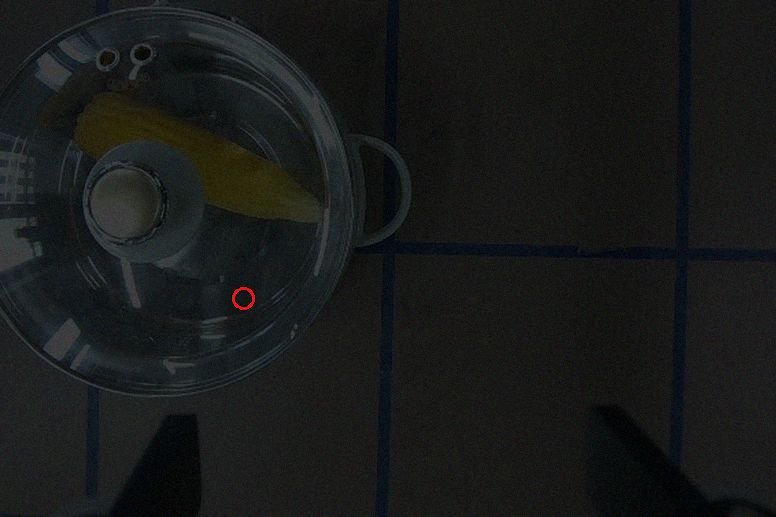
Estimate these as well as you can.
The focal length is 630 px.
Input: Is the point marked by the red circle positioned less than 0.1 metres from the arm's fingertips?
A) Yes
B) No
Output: B
